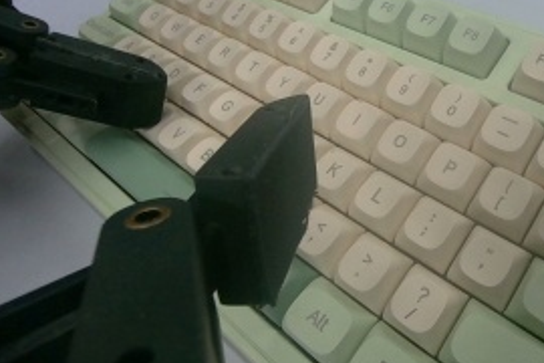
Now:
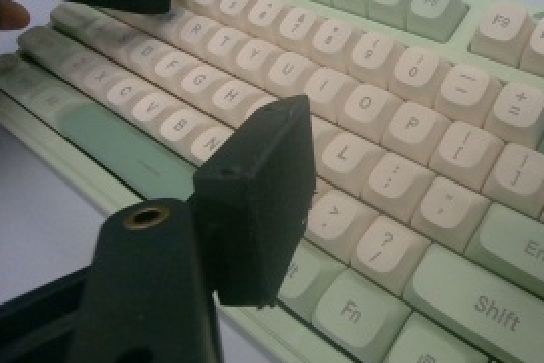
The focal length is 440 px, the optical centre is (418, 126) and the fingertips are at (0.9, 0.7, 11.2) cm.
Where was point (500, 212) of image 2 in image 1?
out of view
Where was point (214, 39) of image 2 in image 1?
[243, 63]
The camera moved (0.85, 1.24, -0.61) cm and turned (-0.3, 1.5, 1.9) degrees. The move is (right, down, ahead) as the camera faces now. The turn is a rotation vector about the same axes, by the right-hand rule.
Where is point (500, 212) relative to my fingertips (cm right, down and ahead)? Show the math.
Same point in image 1: out of view, so can't triangulate
Depth ≈ 12.1 cm
Right of the camera = (x − centre x) × depth ÷ focal length = (500 − 418) × 12.1 ÷ 440 = 2.3 cm
Down from the camera = (y − centre y) × depth ÷ focal length = (212 − 126) × 12.1 ÷ 440 = 2.4 cm
From the fingertips = (right, down, depth) − fingertips = (2.3, 2.4, 12.1) − (0.9, 0.7, 11.2) = (1.4, 1.7, 0.9) cm
Between the fingers? no
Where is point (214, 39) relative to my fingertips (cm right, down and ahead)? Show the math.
Same point in image 1: (243, 63)
Lens distortion: small
With the camera's turn undone = (243, 63) rotated by (0.3, -1.5, -1.9) degrees = (227, 66)
Disparity in y = 66 − 39 = 27 px
Pixels from centre = 66 − 126 = -60 px
Depth = (focal length × move down − pixels from centre × move ahead) ÷ disparity = (440 × 1.24 − (-60) × (-0.61)) ÷ 27 = (545.6 − 36.6) ÷ 27 = 509 ÷ 27 = 18.9 cm
Right of the camera = (x − centre x) × depth ÷ focal length = (214 − 418) × 18.9 ÷ 440 = -8.8 cm
Down from the camera = (y − centre y) × depth ÷ focal length = (39 − 126) × 18.9 ÷ 440 = -3.7 cm
From the fingertips = (right, down, depth) − fingertips = (-8.8, -3.7, 18.9) − (0.9, 0.7, 11.2) = (-9.7, -4.4, 7.7) cm
Between the fingers? no
